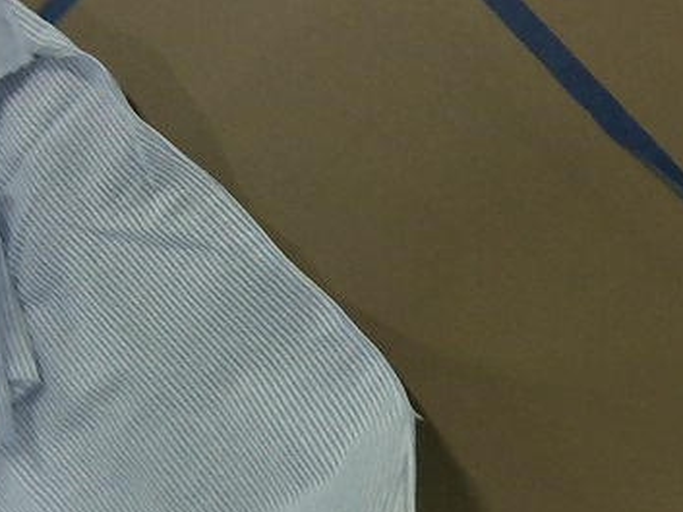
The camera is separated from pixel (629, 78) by 30.9 cm.
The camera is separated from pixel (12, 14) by 37.0 cm.
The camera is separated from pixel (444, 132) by 32.6 cm.
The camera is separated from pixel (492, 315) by 31.7 cm.
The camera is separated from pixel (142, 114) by 35.7 cm.
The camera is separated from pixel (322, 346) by 32.8 cm.
